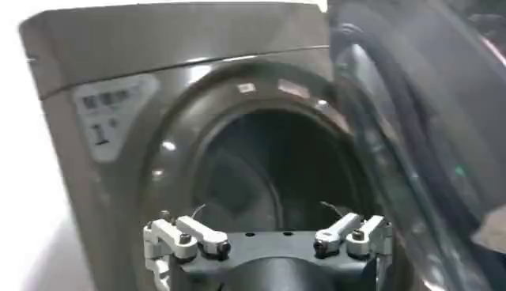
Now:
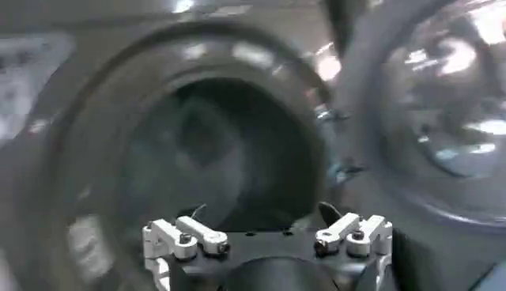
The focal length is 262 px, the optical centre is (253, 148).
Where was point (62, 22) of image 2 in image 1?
[150, 66]
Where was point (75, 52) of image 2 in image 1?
[160, 88]
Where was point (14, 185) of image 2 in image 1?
[112, 203]
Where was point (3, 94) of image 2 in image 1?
[107, 124]
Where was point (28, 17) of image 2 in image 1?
[127, 65]
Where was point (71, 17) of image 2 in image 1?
[157, 62]
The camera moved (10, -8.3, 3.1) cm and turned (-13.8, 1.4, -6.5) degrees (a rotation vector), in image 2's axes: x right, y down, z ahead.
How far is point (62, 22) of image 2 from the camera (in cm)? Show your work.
In image 1: (150, 66)
Lens distortion: small
With the camera's turn undone = (150, 66) rotated by (13.8, -1.4, 6.5) degrees = (145, -26)
Disparity in x = 145 − 62 = 83 px
Pixels from centre = 145 − 253 = -108 px
Depth = (focal length × move right − pixels from centre × move ahead) / disparity = (262 × 10 − (-108) × 3.1) / 83 = (2620 − (-334.8)) / 83 = 2954.8 / 83 = 35.6 cm
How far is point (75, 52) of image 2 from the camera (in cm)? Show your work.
In image 1: (160, 88)
Lens distortion: small
With the camera's turn undone = (160, 88) rotated by (13.8, -1.4, 6.5) degrees = (155, 3)
Disparity in x = 155 − 75 = 80 px
Pixels from centre = 155 − 253 = -98 px
Depth = (focal length × move right − pixels from centre × move ahead) / disparity = (262 × 10 − (-98) × 3.1) / 80 = (2620 − (-303.8)) / 80 = 2923.8 / 80 = 36.5 cm
